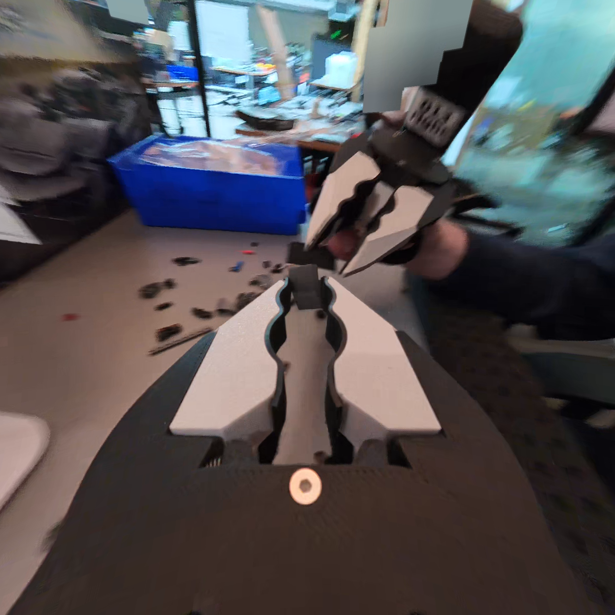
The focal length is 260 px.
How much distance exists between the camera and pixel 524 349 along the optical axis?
46.5 cm

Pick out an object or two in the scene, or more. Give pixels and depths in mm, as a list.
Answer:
- blue bin (213,196): 411 mm

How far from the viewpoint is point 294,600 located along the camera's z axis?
37mm

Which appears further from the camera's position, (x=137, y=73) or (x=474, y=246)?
(x=137, y=73)

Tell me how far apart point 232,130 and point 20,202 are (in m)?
3.66

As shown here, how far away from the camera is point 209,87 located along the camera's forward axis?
14.501ft

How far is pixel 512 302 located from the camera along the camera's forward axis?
335mm

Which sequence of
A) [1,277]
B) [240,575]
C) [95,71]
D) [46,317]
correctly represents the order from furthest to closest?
[95,71]
[1,277]
[46,317]
[240,575]

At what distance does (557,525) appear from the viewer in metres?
0.17

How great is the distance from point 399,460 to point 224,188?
435 mm

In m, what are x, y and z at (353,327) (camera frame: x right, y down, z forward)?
(0.017, 0.008, 0.096)

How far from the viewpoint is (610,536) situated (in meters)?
0.17

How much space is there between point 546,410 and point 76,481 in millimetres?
384

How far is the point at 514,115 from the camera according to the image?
128.77 inches

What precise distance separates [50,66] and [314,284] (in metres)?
0.46

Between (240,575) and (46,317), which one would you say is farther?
(46,317)

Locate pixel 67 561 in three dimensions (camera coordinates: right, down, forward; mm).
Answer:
(-40, 43, 43)

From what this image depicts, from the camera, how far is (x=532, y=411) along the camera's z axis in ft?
0.77
